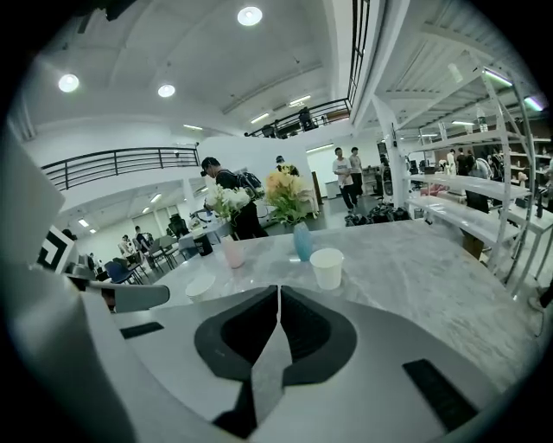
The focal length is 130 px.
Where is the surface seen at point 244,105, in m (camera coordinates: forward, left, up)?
(4.969, 1.725, 5.738)

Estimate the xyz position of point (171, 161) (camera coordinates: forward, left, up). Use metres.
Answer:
(3.395, 3.663, 2.103)

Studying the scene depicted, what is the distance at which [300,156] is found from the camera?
332.1 cm

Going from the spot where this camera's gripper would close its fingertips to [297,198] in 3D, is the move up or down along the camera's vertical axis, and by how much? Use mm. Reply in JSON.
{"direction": "up", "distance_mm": 128}

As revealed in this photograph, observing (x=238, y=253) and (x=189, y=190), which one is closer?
(x=238, y=253)

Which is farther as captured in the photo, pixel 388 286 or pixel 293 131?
pixel 293 131

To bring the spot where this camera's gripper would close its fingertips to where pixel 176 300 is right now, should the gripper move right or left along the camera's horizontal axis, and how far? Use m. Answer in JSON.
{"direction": "left", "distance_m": 0.341}

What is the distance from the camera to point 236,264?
465 mm

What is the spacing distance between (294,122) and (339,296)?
5734mm

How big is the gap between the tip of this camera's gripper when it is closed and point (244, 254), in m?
0.501

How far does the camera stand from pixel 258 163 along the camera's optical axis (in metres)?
3.558

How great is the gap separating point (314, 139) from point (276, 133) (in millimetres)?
1556

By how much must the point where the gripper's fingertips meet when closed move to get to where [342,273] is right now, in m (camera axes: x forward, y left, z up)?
(0.194, -0.164, -0.073)

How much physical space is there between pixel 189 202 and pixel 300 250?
15.592 feet

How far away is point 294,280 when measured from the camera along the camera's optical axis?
330mm

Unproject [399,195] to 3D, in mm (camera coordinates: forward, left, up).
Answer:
(1900, -2213, 518)

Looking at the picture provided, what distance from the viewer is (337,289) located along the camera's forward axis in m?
0.260

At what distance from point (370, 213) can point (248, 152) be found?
11.579ft

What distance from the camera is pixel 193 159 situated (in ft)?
13.856

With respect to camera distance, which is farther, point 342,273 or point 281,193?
point 281,193

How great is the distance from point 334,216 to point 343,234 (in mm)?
2751

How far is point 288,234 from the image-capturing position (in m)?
0.659

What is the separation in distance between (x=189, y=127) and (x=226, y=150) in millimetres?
2714

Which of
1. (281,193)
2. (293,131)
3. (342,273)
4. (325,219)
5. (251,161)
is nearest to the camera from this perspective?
(342,273)

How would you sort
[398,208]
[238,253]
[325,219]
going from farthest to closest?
[325,219] > [398,208] > [238,253]

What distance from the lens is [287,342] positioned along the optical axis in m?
0.177

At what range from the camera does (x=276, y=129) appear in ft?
14.850
